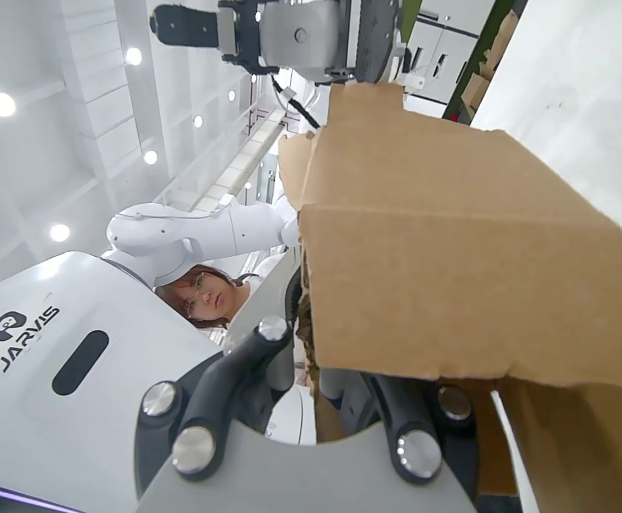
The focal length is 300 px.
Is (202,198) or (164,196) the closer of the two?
(164,196)

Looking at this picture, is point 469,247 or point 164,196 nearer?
point 469,247

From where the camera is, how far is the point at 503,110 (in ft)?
1.349

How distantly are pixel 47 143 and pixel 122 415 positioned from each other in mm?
4400

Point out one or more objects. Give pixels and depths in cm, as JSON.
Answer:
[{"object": "carton", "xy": [460, 252], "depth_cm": 6.4}]

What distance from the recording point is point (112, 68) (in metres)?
3.653

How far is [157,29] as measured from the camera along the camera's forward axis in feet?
0.540

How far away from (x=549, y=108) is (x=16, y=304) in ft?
2.055

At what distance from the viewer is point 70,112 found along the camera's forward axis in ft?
11.393

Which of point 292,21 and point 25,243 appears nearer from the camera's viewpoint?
point 292,21

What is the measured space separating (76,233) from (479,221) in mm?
4979

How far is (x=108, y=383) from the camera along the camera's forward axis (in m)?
0.320

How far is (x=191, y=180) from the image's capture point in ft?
18.089

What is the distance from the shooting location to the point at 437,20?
3.641 ft

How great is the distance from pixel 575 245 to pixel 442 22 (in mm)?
1465

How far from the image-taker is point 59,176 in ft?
11.728

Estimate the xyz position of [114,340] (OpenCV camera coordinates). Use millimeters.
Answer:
(-223, 95, 341)

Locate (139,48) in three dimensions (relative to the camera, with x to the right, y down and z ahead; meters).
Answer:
(-2.295, -2.757, 3.813)
